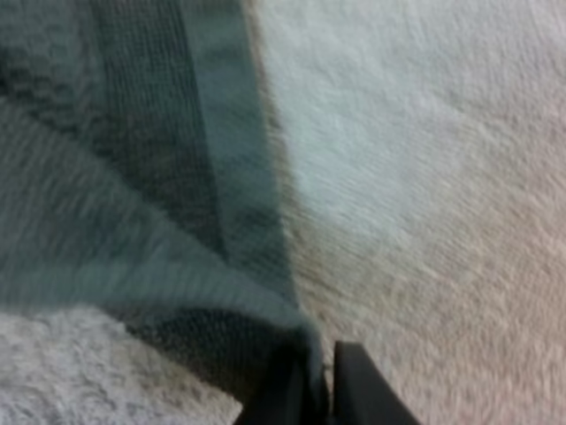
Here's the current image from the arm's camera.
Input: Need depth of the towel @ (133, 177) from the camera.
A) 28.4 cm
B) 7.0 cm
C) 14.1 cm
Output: C) 14.1 cm
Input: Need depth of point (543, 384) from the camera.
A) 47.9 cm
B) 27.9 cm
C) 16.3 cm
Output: C) 16.3 cm
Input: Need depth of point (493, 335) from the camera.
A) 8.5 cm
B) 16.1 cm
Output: B) 16.1 cm
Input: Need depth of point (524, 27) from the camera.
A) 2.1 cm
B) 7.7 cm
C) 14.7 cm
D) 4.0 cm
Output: C) 14.7 cm
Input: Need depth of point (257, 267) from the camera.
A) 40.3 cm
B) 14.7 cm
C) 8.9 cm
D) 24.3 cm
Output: B) 14.7 cm
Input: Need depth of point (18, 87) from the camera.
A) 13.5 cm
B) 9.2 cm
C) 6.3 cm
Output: A) 13.5 cm
